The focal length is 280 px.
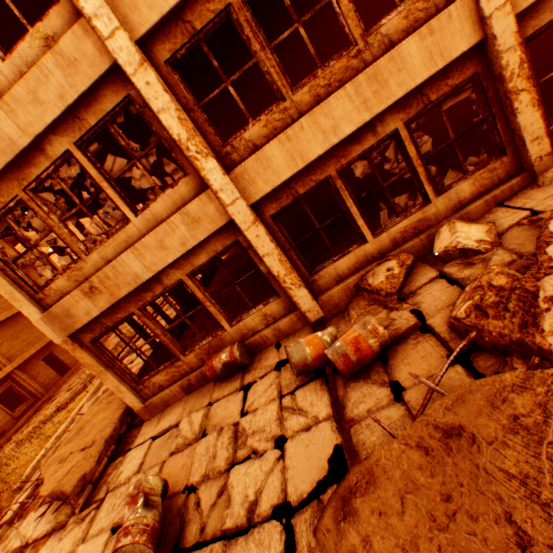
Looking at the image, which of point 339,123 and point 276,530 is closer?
point 276,530

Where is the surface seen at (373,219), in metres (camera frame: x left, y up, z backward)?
(-2.75, 1.63, -7.82)

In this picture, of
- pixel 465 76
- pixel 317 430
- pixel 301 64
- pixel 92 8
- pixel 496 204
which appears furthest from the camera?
pixel 301 64

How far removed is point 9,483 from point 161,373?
675 centimetres

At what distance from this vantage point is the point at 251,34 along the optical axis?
4.39 m

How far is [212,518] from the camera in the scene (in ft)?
11.8

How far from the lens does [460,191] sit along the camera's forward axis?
209 inches

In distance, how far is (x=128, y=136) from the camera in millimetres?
7668

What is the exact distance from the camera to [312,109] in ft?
15.7

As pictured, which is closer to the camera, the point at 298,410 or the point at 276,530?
the point at 276,530

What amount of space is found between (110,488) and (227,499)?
3399mm

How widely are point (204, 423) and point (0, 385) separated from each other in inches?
838

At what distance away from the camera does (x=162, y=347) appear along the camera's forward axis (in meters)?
8.55

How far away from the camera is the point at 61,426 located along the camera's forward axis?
10.1 m

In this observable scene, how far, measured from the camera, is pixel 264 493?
3430mm

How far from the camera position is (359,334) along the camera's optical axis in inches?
158

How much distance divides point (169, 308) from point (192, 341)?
9634 mm

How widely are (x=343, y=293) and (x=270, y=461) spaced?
3.38 m

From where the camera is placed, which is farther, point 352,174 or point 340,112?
point 352,174

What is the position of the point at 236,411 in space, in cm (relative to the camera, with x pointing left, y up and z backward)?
(74, -250, -511)

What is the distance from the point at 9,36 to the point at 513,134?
1119 centimetres

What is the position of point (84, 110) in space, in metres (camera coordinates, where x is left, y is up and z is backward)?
(3.28, 2.84, -4.72)

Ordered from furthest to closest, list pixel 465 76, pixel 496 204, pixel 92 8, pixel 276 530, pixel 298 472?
pixel 496 204 → pixel 465 76 → pixel 92 8 → pixel 298 472 → pixel 276 530
